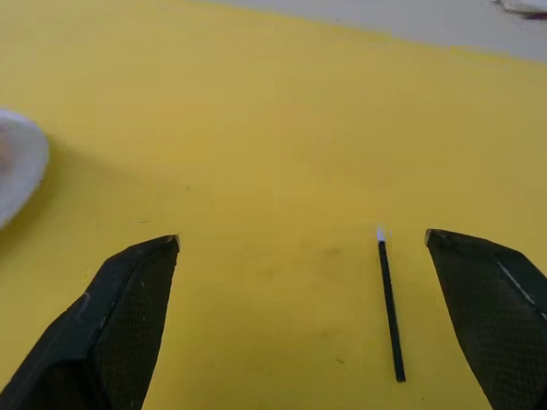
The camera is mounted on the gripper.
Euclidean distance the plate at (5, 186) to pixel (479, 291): 17.4 cm
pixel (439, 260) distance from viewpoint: 9.9 cm
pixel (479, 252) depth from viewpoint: 7.9 cm
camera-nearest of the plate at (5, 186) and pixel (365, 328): Pixel (365, 328)
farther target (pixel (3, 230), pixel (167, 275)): Pixel (3, 230)
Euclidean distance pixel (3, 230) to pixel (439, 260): 18.1 cm
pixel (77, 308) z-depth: 6.4 cm
